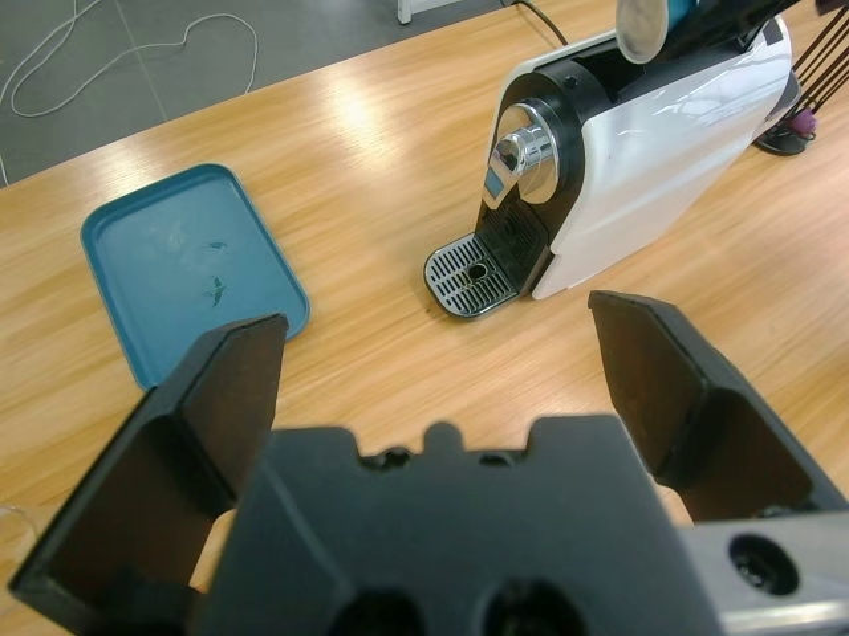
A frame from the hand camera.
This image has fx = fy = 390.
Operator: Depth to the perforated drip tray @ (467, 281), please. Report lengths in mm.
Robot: Approximately 399 mm.
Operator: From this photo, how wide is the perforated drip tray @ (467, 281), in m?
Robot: It measures about 0.072 m.
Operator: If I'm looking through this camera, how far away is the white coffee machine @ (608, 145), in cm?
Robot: 23.6 cm or so.
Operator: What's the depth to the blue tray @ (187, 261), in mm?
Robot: 411 mm or so.
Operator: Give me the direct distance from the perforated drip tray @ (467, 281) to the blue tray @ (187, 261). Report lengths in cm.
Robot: It comes to 29.3 cm.
